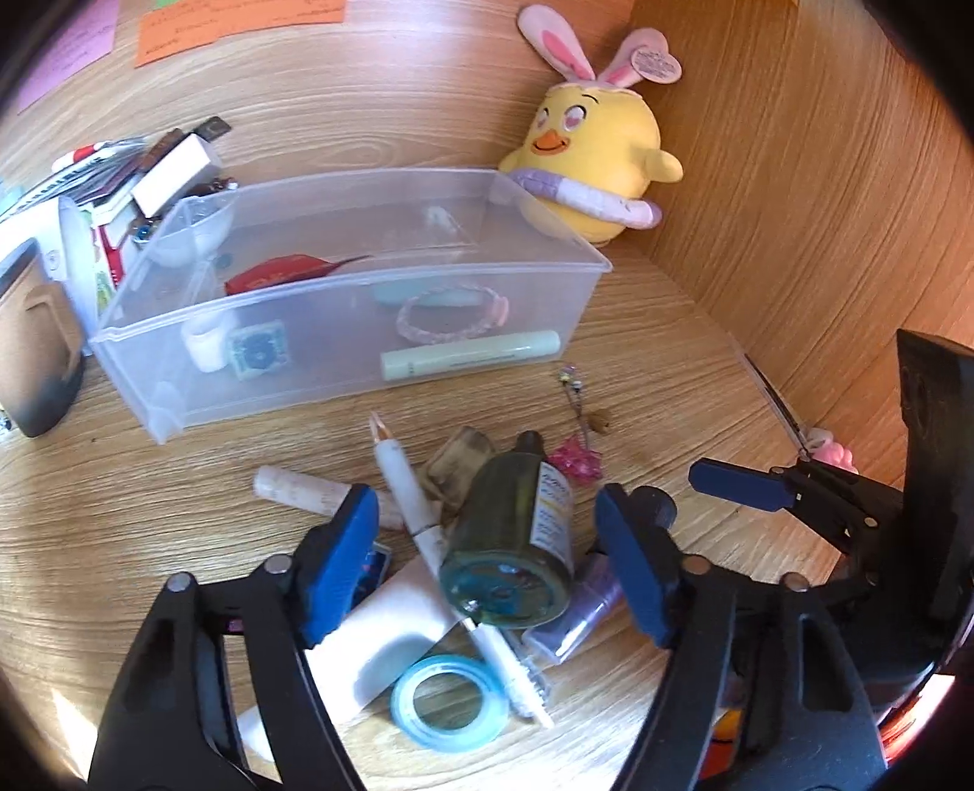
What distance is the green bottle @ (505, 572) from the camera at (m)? Approximately 0.096 metres.
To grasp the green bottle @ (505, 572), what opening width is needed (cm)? Approximately 3.6 centimetres.
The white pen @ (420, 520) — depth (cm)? Approximately 13.0 centimetres.
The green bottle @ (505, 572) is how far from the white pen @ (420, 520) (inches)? Approximately 1.8 inches.
